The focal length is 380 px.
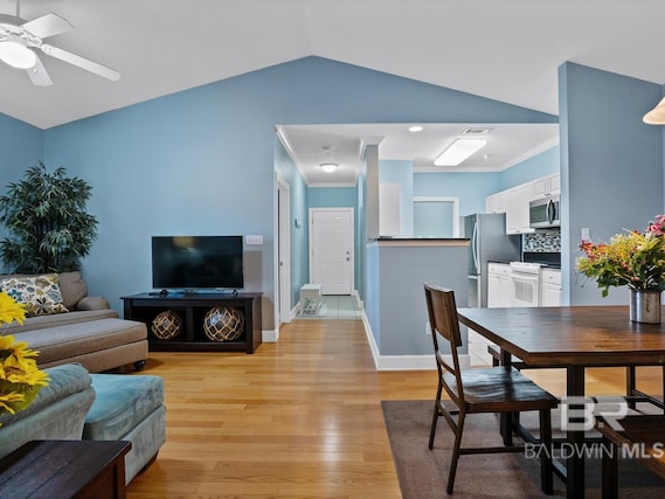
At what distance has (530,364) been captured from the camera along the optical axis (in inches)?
54.5

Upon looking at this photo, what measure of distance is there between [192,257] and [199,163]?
1109mm

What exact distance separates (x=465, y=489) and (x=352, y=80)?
3.96 meters

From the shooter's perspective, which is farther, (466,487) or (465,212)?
(465,212)

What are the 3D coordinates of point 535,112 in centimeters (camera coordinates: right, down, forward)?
(230, -154, 426)

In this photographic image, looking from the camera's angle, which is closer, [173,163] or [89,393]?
[89,393]

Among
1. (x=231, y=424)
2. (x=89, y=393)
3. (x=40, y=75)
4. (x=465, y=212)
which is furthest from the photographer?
(x=465, y=212)

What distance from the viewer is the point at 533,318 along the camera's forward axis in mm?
1956

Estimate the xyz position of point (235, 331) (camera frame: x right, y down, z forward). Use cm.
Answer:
(-103, 87, 412)

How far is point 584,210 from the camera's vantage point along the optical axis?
3376 millimetres

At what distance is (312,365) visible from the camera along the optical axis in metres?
3.61

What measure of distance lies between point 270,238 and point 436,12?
275 cm

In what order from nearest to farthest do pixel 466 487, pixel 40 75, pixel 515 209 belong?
pixel 466 487
pixel 40 75
pixel 515 209

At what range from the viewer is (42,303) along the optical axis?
367 centimetres

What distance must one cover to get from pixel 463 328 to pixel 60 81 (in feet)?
15.0

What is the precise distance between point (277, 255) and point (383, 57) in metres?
2.45

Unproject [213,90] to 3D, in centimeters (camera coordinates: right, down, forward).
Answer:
(-136, -182, 443)

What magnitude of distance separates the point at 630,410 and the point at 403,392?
1452 millimetres

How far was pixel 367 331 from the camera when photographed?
15.4ft

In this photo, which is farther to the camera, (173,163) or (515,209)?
(515,209)

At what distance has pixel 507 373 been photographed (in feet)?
6.53

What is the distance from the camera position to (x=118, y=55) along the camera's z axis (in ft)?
11.9

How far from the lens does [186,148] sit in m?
4.48
